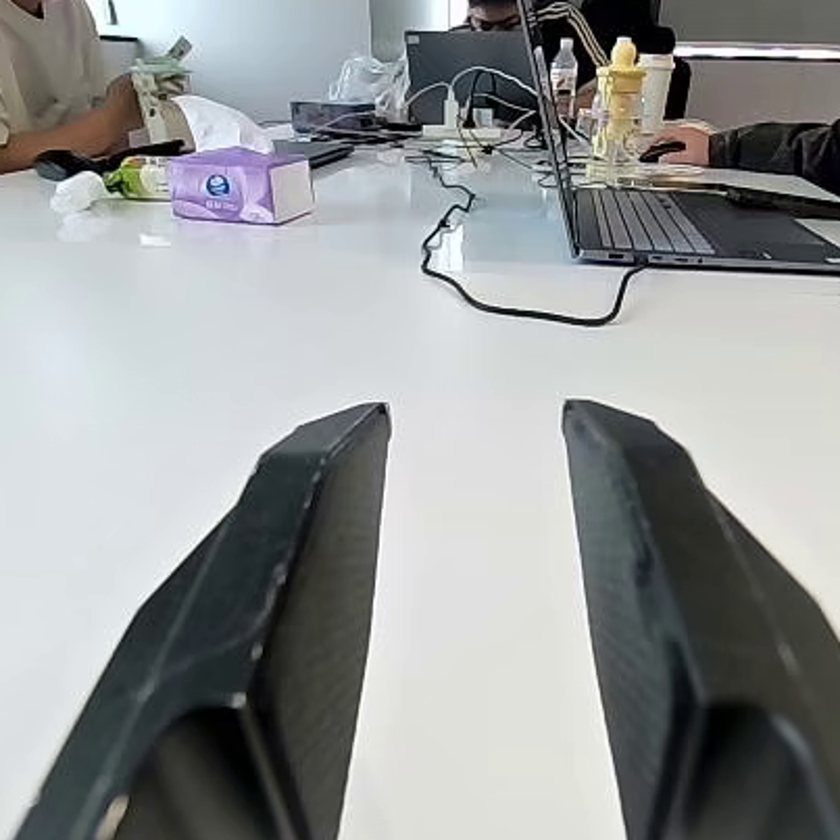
Q1. If you stood in front of the camera, facing it, which way, right or left, would you turn your head to look straight at the laptop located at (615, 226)?
A1. left

Q2. If I drag the purple tissue pack straight toward the laptop, which way does it move in the image, right or left?
A2. right

Q3. Assuming x increases rightward, does the purple tissue pack have a larger x-coordinate than the image's centre pixel?
A3. no

